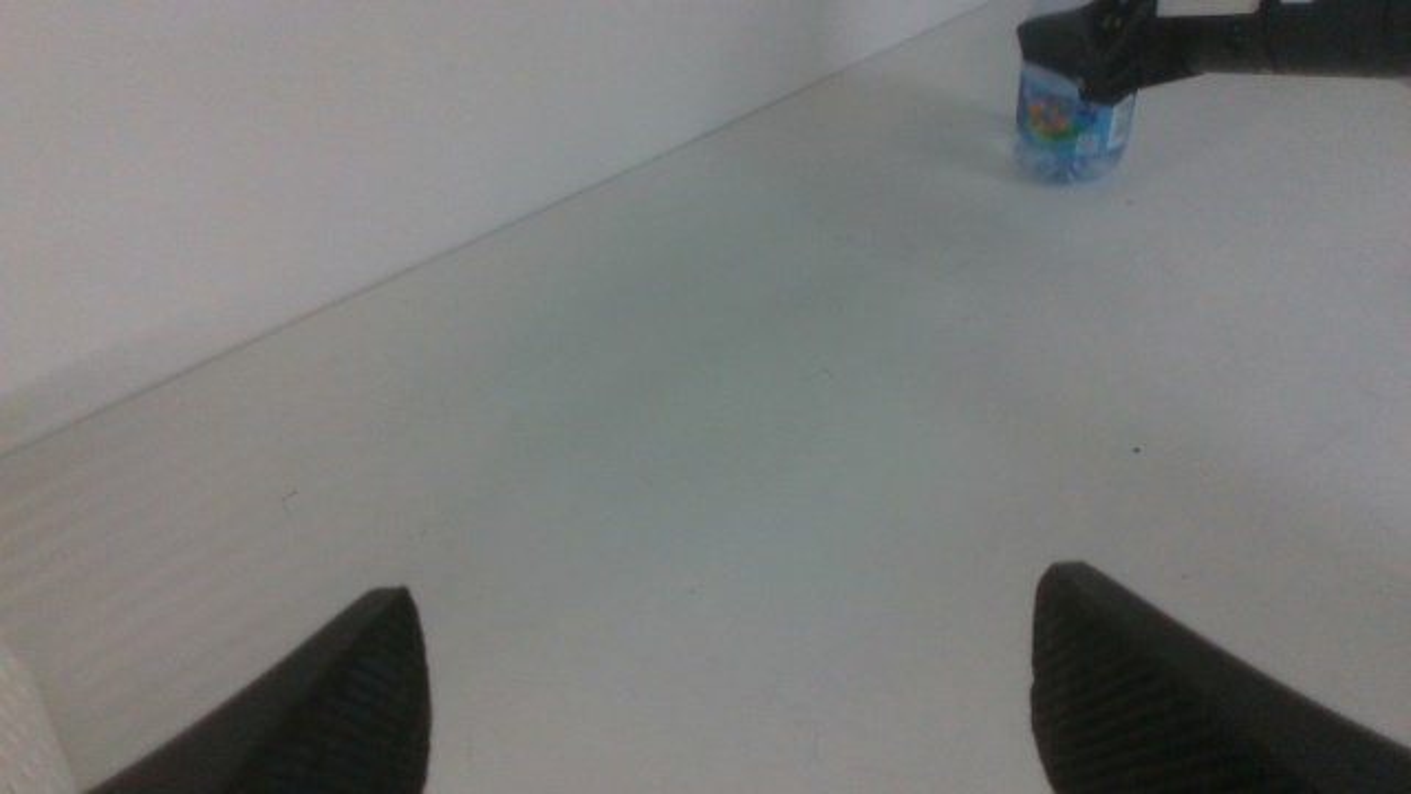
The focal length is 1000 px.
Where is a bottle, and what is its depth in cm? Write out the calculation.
Location: (1070, 144)
Edges: (1017, 117), (1125, 140)
Size in pixels = √((1125 - 1017)² + (140 - 117)²) = 110 px
Physical size ≈ 6.4 cm
Distance from the camera = focal length · physical size / size in pixels = 1000 · 6.4 / 110 = 58.2 cm
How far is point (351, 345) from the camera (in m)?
0.576
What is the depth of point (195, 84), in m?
0.470
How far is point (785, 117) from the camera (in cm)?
68.5
